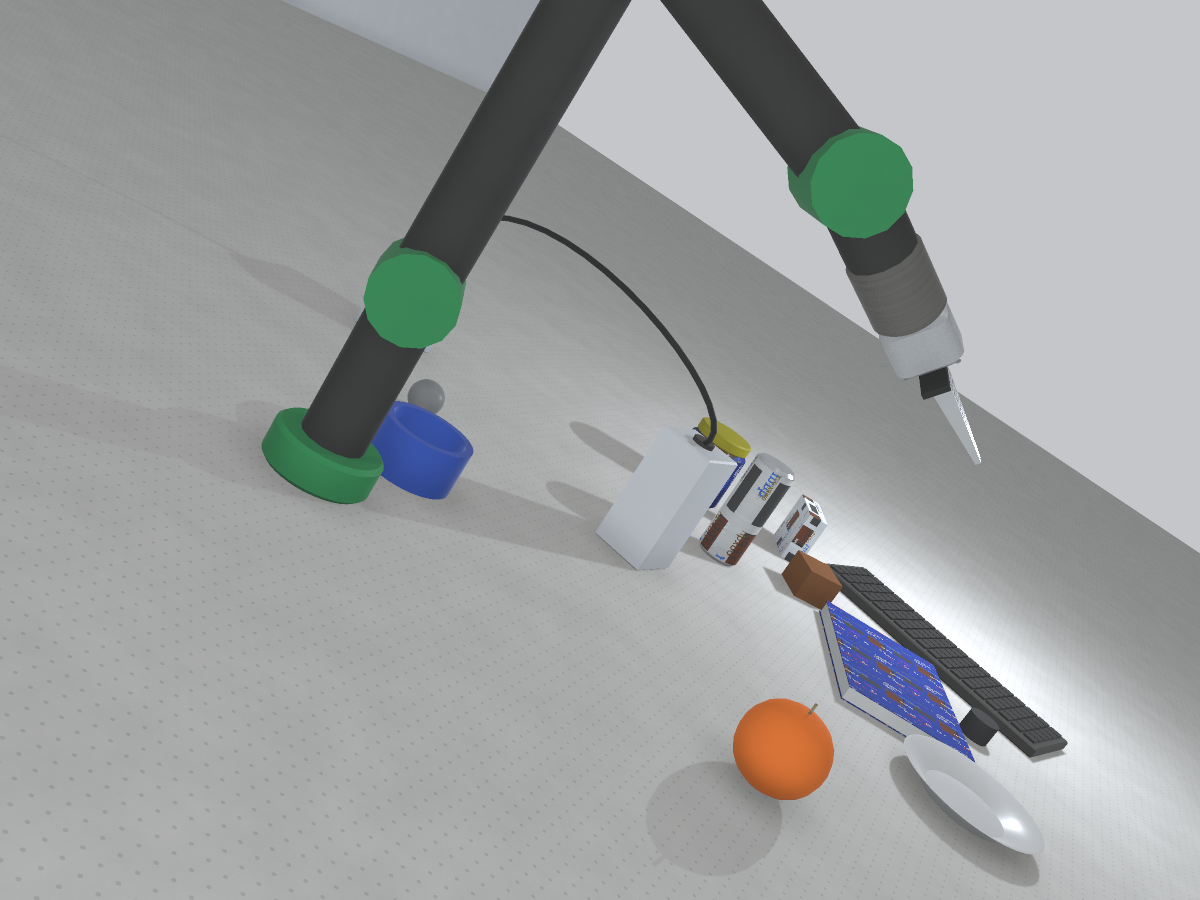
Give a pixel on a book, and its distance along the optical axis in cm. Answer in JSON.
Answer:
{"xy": [889, 681], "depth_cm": 134.7}

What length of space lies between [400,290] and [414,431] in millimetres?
256

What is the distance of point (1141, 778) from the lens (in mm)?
1640

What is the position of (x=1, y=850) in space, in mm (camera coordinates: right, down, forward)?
(-261, 174, 530)

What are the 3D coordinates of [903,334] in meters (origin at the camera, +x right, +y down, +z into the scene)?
(0.240, -0.091, 0.963)

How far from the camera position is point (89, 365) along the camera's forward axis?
3.203 feet

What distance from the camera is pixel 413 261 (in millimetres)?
938

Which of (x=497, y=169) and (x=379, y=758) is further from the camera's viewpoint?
(x=497, y=169)

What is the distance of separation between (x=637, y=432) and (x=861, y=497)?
65.8cm

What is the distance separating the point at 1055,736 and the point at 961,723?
0.665 feet

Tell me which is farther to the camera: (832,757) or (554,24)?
(832,757)

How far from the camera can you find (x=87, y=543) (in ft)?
2.504

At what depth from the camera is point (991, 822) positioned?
1188 millimetres

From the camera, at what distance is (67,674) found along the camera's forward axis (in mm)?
649

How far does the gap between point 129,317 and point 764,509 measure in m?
0.716

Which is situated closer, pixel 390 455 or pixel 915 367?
pixel 915 367

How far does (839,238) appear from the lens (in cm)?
93.0

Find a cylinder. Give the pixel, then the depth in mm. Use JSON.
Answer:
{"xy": [978, 727], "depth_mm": 1379}

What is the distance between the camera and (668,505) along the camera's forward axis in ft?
4.076
